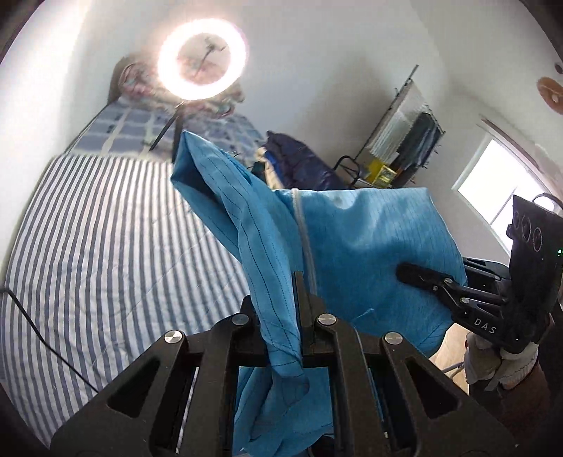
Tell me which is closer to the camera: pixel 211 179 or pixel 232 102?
pixel 211 179

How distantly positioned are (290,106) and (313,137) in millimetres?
466

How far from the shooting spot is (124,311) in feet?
0.854

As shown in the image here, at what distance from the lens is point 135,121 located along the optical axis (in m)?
0.746

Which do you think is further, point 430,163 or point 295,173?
point 430,163

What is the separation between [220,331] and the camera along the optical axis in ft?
0.229

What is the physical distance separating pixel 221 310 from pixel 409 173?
289.5 centimetres

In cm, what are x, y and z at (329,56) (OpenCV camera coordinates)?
(41.0, -148.0, 148.1)

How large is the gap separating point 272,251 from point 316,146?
2.327 m

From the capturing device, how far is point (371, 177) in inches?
96.48

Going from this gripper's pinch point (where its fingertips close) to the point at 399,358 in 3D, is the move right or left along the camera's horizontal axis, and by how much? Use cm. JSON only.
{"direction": "right", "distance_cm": 3.9}

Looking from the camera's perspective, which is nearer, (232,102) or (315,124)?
(232,102)

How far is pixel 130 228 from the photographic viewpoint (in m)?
0.382

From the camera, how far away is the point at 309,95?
1.740 metres

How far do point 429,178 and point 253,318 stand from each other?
3865 millimetres

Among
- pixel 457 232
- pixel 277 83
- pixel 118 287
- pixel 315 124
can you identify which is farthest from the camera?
pixel 457 232

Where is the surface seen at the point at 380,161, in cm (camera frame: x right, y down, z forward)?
(117.5, -72.9, 235.1)

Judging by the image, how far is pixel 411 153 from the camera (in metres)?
2.180

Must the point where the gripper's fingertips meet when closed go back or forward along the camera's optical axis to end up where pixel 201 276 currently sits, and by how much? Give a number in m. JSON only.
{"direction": "forward", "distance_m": 0.271}

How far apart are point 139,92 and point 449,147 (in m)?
3.993

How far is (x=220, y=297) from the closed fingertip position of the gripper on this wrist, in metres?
0.306

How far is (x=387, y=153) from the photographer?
7.420ft

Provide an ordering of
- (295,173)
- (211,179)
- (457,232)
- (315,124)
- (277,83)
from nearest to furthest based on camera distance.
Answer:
(211,179)
(295,173)
(277,83)
(315,124)
(457,232)

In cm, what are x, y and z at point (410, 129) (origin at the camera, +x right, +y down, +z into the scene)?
(153.3, -111.9, 212.0)

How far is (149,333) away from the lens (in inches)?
10.33

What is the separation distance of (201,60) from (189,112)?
0.667 metres

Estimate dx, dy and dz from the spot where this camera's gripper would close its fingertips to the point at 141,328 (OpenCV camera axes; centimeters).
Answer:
(-22.5, 13.4, 12.9)
